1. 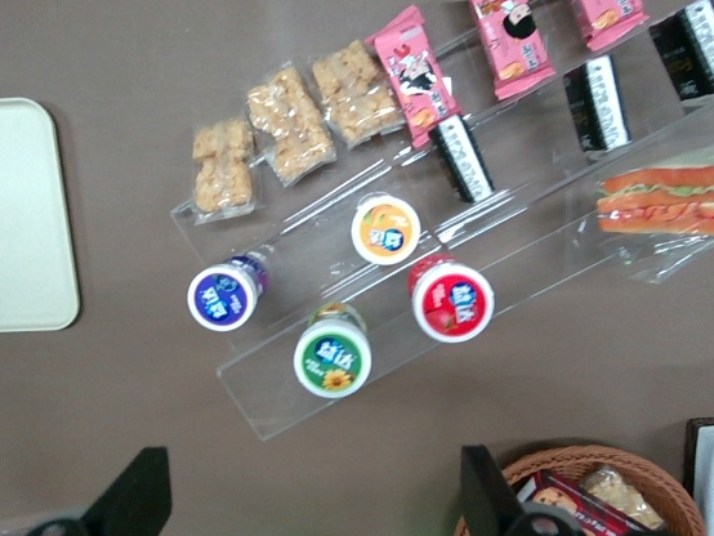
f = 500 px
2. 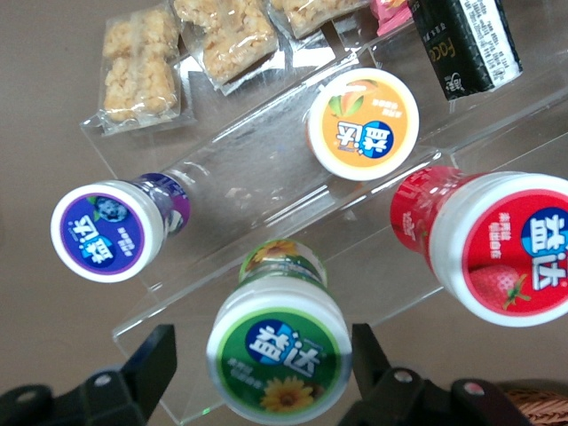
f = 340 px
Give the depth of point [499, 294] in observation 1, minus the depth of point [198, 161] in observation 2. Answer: 9.3 inches
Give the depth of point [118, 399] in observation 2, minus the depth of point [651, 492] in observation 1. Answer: -19.0 inches
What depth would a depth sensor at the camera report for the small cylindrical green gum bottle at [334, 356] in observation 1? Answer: 13.8 inches
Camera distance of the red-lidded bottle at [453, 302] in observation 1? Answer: 13.6 inches
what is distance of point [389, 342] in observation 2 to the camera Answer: 14.7 inches
